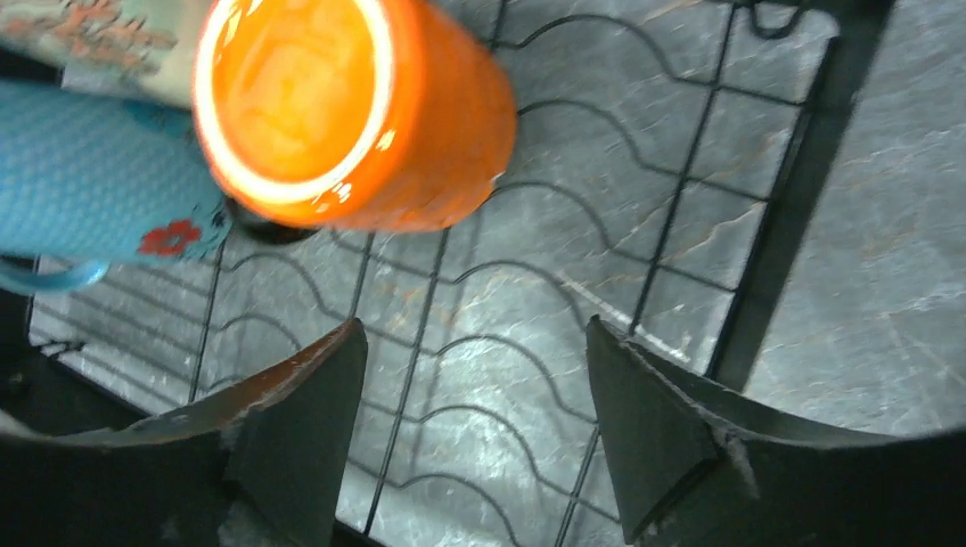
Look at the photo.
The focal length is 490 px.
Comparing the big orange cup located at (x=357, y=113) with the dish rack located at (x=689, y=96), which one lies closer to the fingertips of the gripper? The big orange cup
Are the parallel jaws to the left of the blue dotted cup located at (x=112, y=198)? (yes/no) No
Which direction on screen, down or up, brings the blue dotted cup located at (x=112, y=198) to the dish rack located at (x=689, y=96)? Up
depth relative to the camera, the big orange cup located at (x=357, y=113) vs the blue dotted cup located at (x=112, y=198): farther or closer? Closer
